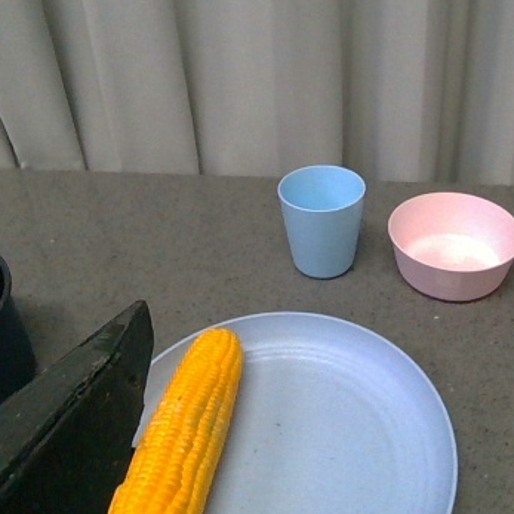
(1) When the cup and the corn are slid together sideways, which edge of the cup makes contact, left or right?
Solution: Left.
(2) Making a two-panel strip of the cup and the corn arranged as they are in the photo, which panel goes on the right, the cup or the corn?
Solution: The cup.
(3) In a horizontally flipped print of this photo, which half, left or right, should you tell a friend to check for the part of the plate @ x=342, y=443?
Solution: Left.
(4) If the gripper traveled in a straight line from the camera to each object, which trip would be longer, the cup or the corn?
Solution: The cup.
(5) Suppose the picture is drawn on a screen starting at its bottom row. Which shows up first, the corn or the cup?
Solution: The corn.
